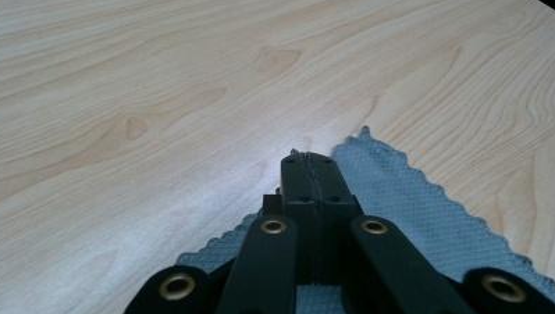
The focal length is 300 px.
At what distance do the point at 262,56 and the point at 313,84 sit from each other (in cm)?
4.2

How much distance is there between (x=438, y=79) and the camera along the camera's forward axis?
0.756 feet

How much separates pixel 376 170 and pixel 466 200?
0.056 m

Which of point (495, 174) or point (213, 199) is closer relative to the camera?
point (213, 199)

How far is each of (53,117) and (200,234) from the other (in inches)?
4.15

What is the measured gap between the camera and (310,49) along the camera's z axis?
0.226 m

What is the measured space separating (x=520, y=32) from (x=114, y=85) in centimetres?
35.2

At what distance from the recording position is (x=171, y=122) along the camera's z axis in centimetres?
17.3

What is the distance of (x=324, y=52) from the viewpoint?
8.92 inches

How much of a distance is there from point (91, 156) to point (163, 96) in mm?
53

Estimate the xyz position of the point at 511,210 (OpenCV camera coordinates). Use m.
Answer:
(0.138, 0.032, 0.177)

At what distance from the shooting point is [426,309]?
1.88 inches

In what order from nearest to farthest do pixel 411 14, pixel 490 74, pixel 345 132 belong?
pixel 345 132, pixel 490 74, pixel 411 14

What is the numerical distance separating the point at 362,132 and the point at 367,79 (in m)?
0.052

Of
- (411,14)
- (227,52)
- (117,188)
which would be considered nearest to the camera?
(117,188)

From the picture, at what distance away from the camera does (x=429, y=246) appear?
148 millimetres

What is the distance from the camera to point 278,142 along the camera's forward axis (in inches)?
6.98

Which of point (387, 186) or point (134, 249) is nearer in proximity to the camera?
point (134, 249)

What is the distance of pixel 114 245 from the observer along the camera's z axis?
0.134 m

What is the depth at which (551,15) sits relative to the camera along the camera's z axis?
313mm

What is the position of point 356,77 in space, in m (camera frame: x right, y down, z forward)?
(0.057, -0.057, 0.218)

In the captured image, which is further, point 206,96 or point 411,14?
point 411,14

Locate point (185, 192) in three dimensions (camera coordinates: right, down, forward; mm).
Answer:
(-46, 18, 152)
